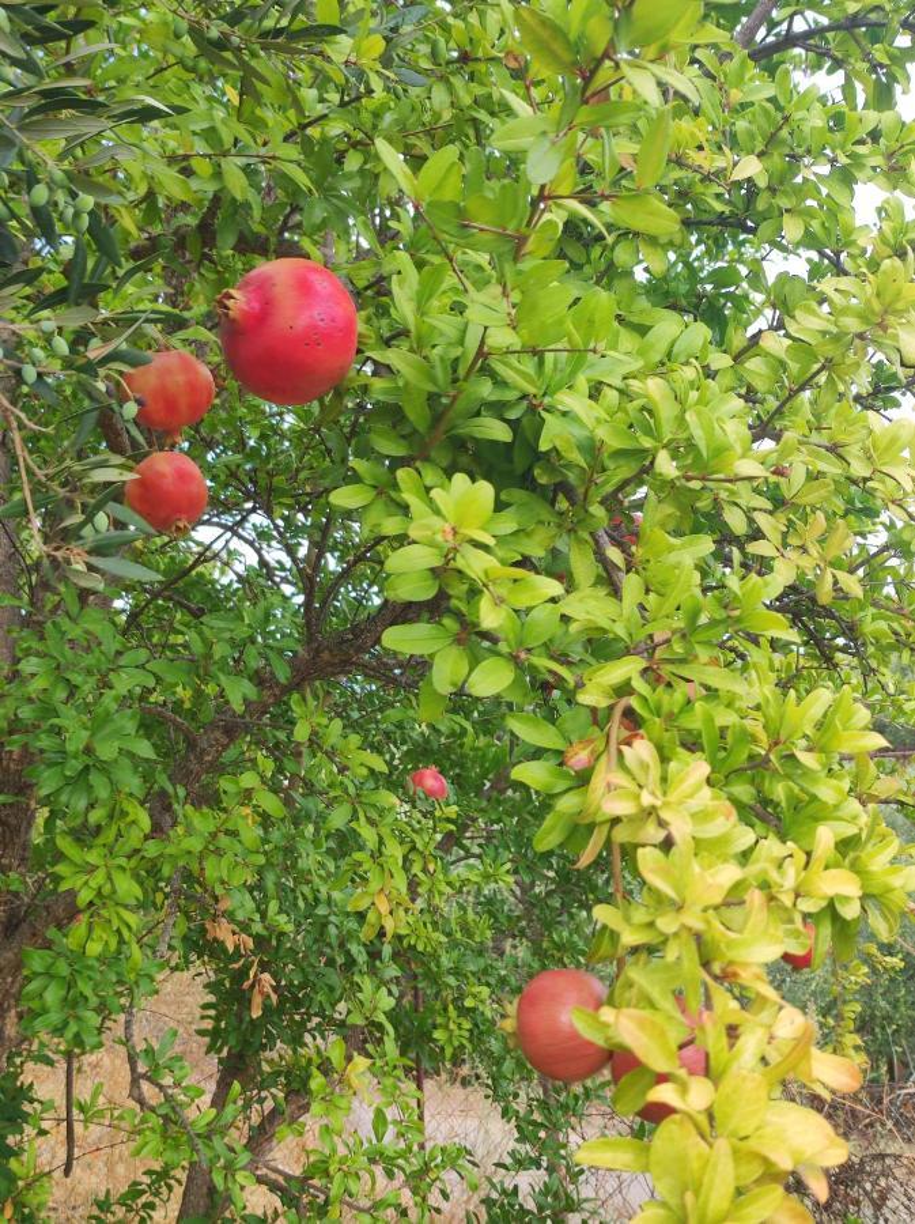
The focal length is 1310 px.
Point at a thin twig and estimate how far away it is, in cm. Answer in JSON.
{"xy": [70, 1114], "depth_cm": 168.2}
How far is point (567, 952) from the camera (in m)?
1.668
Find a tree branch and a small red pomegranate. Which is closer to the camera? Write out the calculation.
Tree branch: at (819, 33), depth ~ 131.5 cm
Small red pomegranate: at (288, 331), depth ~ 76.3 cm
Comparison: 76.3 < 131.5
Answer: small red pomegranate
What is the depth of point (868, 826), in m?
0.679
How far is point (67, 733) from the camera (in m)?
0.982
